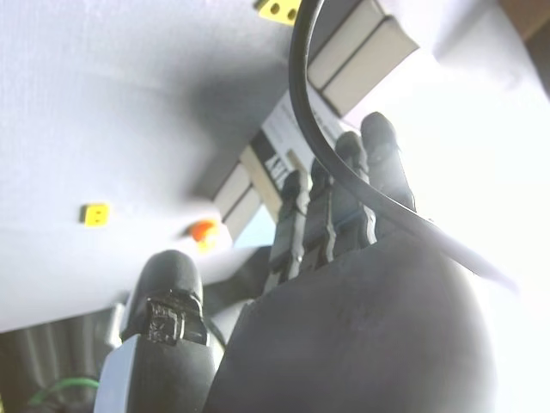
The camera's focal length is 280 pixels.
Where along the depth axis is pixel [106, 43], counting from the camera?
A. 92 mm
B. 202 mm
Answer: B.
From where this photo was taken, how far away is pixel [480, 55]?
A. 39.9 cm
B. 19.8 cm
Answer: A.
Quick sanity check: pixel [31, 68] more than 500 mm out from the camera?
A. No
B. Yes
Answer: A.
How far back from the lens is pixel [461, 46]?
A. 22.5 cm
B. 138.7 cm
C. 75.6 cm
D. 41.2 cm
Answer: D.
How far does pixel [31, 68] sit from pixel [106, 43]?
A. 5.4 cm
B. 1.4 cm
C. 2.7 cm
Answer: A.
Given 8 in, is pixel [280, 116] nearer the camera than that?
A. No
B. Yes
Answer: A.
